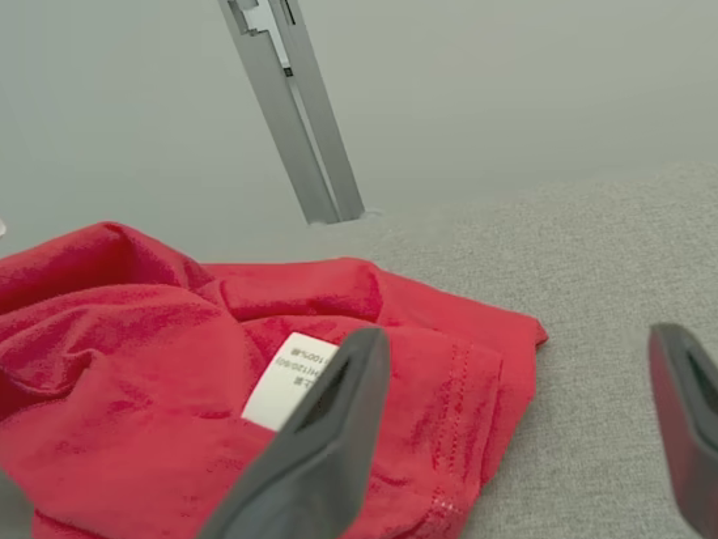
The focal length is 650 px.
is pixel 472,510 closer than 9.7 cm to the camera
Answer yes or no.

No.

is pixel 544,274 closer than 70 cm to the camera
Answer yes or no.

Yes.

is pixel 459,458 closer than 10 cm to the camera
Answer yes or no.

No.

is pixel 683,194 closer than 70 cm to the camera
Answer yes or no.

Yes.

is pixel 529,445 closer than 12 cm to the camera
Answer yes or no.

No.

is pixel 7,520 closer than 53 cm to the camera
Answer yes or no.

Yes.

